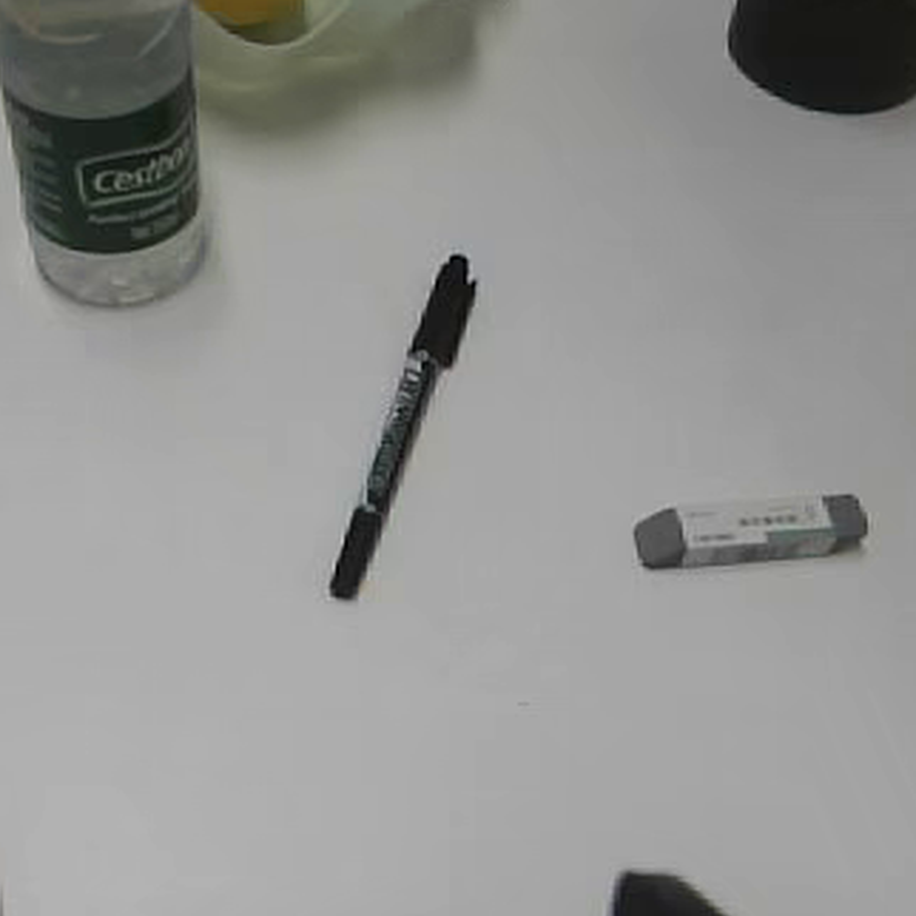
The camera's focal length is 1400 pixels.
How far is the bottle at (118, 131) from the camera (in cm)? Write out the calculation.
True size ≈ 5.5 cm
Opposite edges: (13, 138), (195, 126)
Apparent size = sqrt((195 - 13)^2 + (138 - 126)^2) = 182 px
Distance = focal length * true size / apparent size = 1400 * 5.5 / 182 = 42.3 cm
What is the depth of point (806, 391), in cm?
45.1
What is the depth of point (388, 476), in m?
0.420
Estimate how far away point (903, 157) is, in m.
0.514
